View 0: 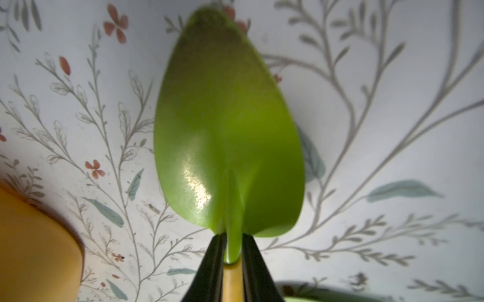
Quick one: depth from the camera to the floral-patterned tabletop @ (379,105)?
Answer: 2.5 inches.
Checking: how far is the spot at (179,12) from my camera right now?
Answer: 2.6 inches.
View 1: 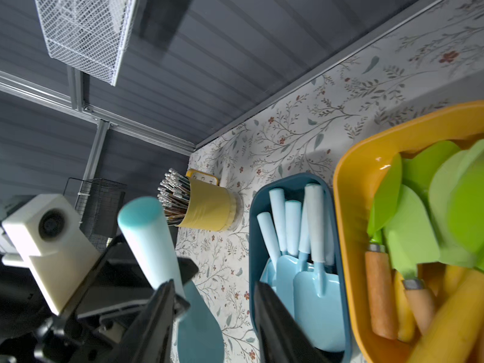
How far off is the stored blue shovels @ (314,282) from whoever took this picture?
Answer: 11.9 inches.
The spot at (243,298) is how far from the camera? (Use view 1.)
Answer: 18.3 inches.
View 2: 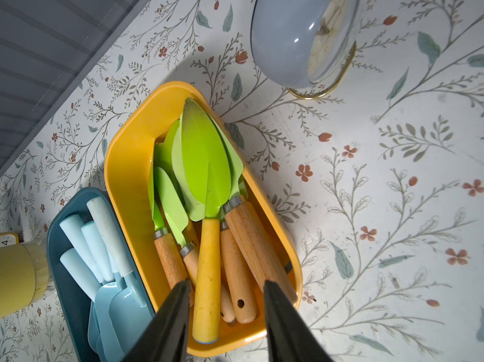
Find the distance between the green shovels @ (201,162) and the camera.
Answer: 8.4 inches.
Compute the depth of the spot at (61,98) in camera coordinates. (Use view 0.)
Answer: 3.7 inches.
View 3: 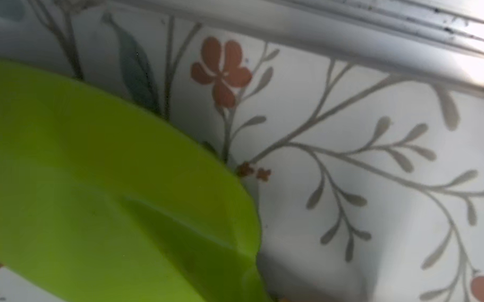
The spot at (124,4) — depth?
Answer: 3.7 inches.
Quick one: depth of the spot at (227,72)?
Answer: 3.6 inches.
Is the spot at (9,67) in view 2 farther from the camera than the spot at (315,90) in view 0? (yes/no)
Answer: Yes.
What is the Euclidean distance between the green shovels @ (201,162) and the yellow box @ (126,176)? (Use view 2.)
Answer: 4.7 inches.
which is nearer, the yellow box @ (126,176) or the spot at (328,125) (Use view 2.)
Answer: The spot at (328,125).
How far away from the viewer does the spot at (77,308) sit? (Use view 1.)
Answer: 5.1 inches.
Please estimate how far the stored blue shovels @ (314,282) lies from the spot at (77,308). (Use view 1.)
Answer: 11.0 inches.
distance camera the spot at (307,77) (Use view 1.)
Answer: 19.4 inches.
